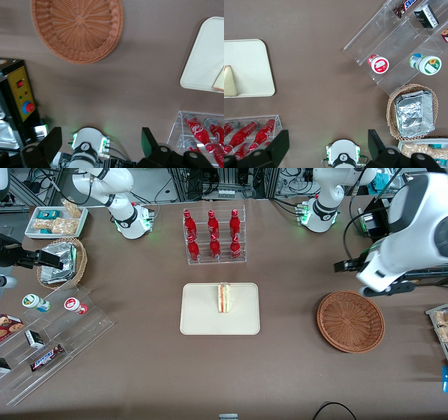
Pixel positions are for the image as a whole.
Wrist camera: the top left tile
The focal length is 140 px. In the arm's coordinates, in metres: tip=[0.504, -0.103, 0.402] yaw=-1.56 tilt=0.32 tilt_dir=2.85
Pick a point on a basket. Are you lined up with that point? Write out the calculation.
Basket: at (76, 28)
Spot straight below the gripper: (119, 51)
Offset right in the picture ≈ -0.152 m
Offset up in the picture ≈ 0.086 m
Picture right, in the arm's axes = (cos(yaw), sin(yaw)) = (cos(-1.56), sin(-1.56)) = (0.011, -1.000)
Picture up, in the arm's axes = (-sin(yaw), cos(yaw)) = (1.000, 0.011)
Move = offset right × picture right + offset up × picture up = -0.152 × (0.011, -1.000) + 0.086 × (1.000, 0.011) = (0.084, 0.153) m
New position = tip + move = (0.504, -0.103) + (0.084, 0.153) = (0.588, 0.050) m
Distance to move = √(0.084² + 0.153²) = 0.175 m
Lined up (within 0.02 m)? 0.175 ≥ 0.02, so no
